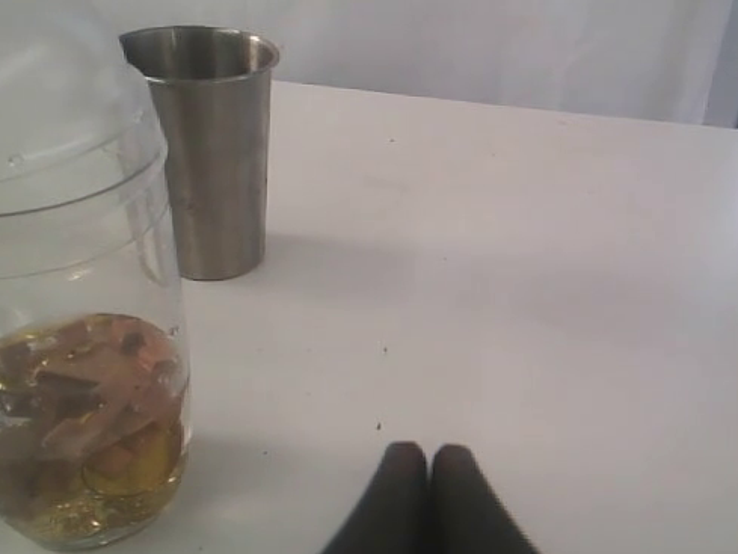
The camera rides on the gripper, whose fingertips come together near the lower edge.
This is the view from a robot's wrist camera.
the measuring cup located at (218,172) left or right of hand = left
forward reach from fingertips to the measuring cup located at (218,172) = 30.0 centimeters
